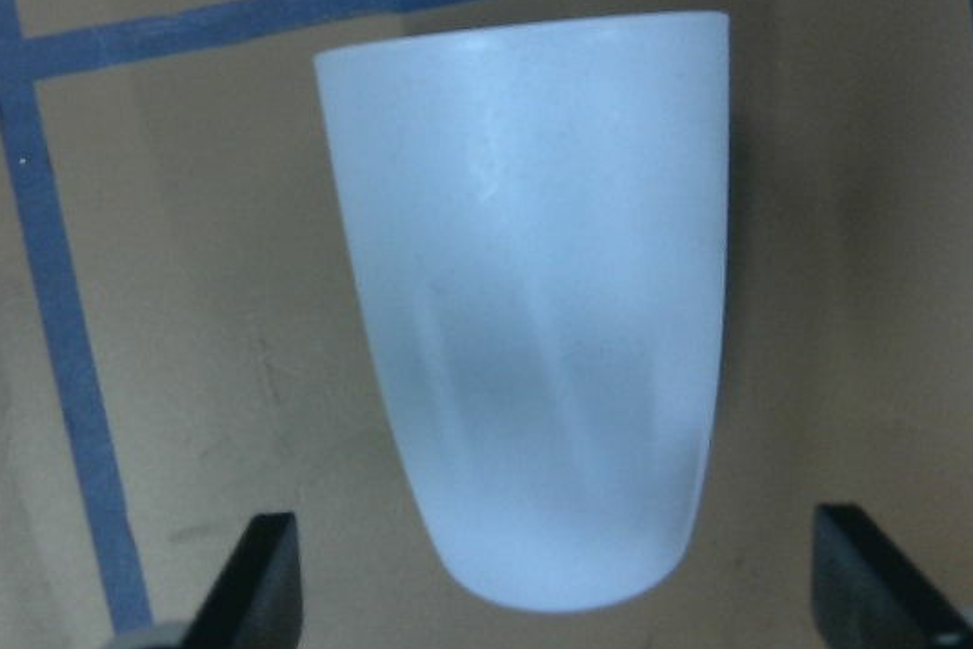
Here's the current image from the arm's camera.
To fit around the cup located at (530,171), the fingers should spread 6.5 cm.
